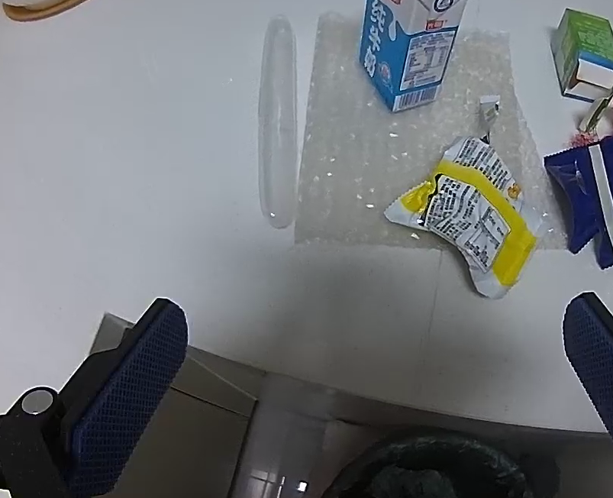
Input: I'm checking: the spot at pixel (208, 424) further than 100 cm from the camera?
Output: no
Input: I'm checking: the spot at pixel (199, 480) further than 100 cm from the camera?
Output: no
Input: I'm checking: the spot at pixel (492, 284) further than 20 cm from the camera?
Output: yes
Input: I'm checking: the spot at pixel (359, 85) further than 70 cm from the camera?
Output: no
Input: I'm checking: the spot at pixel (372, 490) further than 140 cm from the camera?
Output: no
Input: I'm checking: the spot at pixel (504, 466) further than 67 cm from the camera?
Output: no
